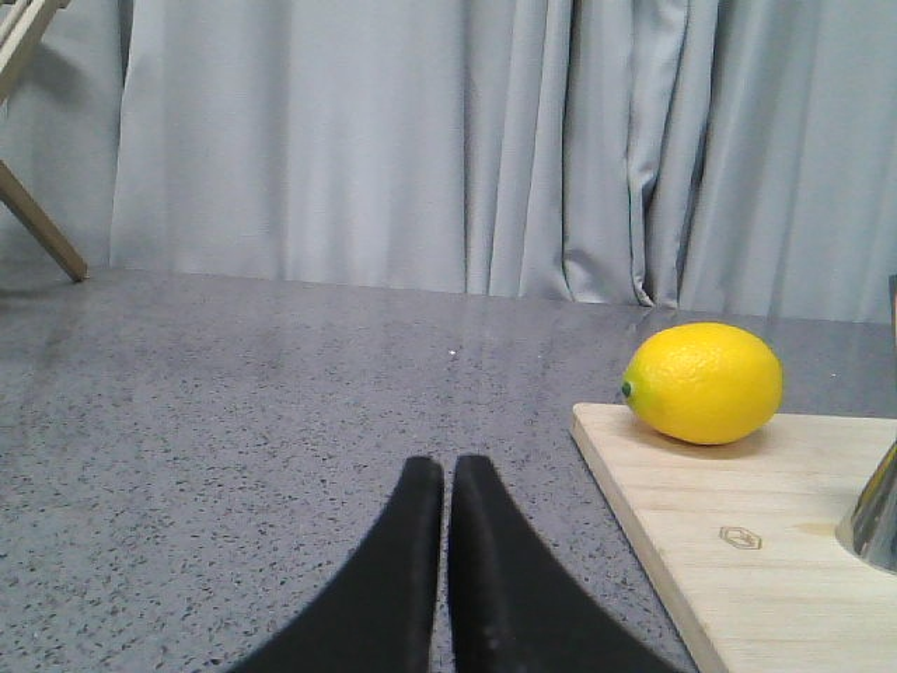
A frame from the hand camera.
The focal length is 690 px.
Input: how far is the jigger at column 866, row 532 off the gripper line vertically in the hand cam
Options: 118 mm up | 118 mm down
Output: 118 mm down
Input: how far is the lemon away from the gripper tips
Options: 528 mm | 267 mm | 68 mm | 135 mm
Output: 267 mm
Input: Identify whether the jigger at column 866, row 532 is left or right of the gripper in the image.
Options: left | right
Output: right
